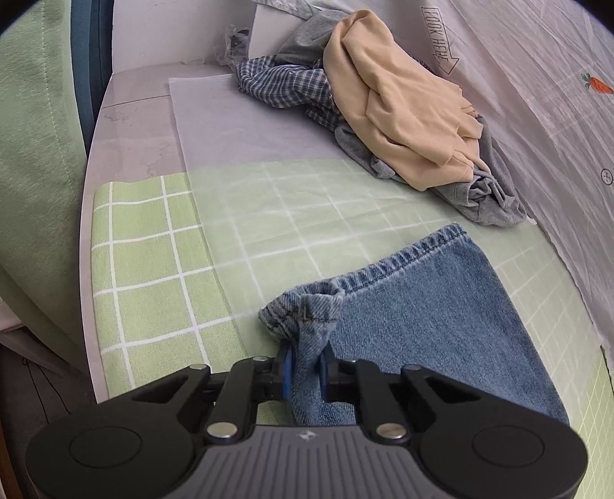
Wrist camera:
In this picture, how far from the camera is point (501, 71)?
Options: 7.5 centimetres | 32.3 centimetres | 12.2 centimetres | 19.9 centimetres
32.3 centimetres
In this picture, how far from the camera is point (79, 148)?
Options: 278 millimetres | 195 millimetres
195 millimetres
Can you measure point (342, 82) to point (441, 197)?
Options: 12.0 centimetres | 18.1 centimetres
18.1 centimetres
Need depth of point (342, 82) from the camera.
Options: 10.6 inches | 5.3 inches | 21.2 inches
10.6 inches
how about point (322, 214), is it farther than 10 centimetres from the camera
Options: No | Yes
Yes
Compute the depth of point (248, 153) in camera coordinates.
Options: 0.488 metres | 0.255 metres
0.255 metres
